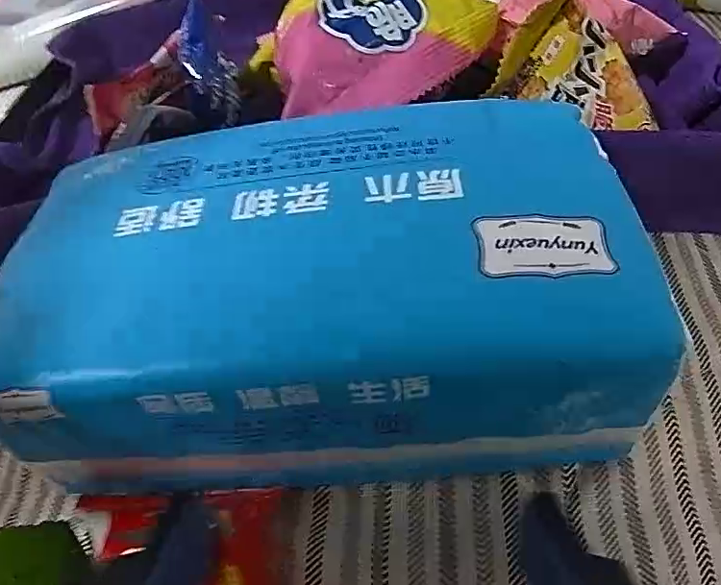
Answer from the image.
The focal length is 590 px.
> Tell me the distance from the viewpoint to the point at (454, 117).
Approximately 14 cm
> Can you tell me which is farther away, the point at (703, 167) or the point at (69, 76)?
The point at (69, 76)
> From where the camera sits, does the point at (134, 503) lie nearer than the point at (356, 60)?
Yes
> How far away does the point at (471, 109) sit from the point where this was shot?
Approximately 15 cm
